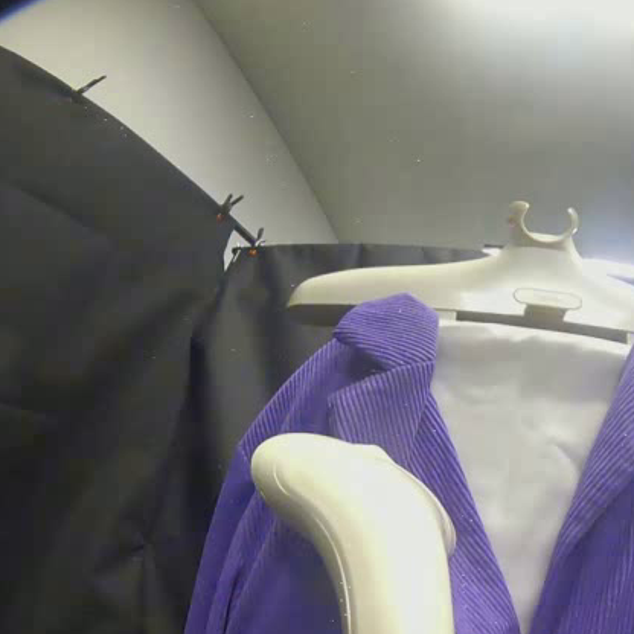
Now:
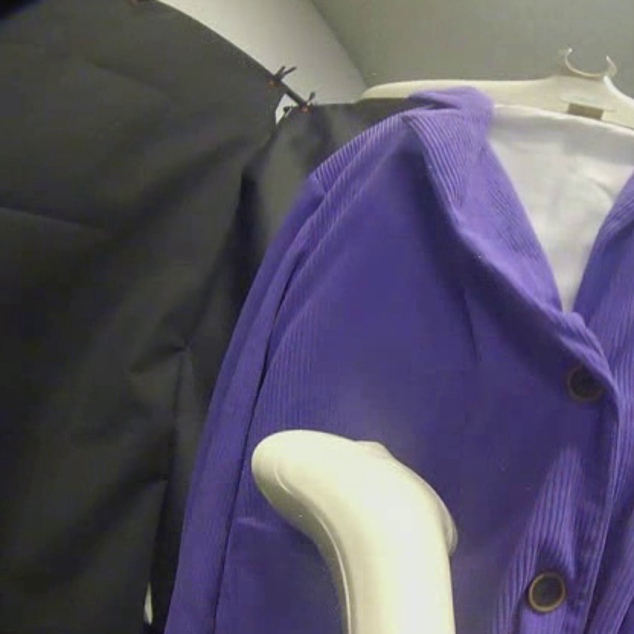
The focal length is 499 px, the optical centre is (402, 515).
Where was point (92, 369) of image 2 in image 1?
[55, 567]
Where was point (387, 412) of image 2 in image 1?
out of view
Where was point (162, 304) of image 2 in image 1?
[120, 494]
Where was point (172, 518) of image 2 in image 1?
out of view
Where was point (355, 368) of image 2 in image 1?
out of view
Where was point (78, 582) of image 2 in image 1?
out of view
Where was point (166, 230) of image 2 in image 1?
[119, 412]
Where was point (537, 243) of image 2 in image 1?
[493, 548]
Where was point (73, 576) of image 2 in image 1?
out of view
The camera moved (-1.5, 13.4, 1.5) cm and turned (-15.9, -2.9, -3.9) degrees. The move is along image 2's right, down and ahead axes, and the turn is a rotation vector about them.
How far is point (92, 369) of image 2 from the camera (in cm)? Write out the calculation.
Same point in image 1: (55, 567)
Lens distortion: too large to triangulate
Depth ~ 62.5 cm
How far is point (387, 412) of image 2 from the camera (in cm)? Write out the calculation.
Same point in image 1: out of view, so can't triangulate
Depth ~ 26.1 cm
